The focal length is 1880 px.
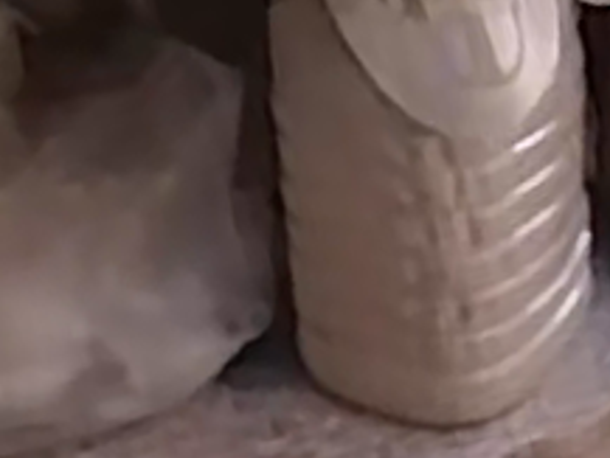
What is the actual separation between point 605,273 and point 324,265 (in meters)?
0.23

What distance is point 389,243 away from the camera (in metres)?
1.21

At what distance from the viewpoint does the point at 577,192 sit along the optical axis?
4.188 ft

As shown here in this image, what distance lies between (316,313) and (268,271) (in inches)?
2.85

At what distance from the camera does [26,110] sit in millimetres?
1701

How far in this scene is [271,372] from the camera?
137.6 cm

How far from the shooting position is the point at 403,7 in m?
1.10

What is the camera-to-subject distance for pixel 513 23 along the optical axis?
112.2cm

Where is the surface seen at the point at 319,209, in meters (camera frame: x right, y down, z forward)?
(0.009, -0.013, 1.231)

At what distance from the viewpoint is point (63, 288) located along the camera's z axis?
4.146 ft

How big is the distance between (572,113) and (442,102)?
13.5 cm

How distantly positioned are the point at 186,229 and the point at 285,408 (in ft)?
0.47

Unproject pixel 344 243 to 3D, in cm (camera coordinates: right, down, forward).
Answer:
(2.6, 0.9, 123.0)

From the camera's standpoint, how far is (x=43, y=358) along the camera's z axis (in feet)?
4.17

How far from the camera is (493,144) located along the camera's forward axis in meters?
1.15

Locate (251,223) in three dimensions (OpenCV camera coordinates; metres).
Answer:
(-0.037, -0.004, 1.324)

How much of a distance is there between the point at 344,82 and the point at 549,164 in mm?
150

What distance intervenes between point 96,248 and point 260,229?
119mm
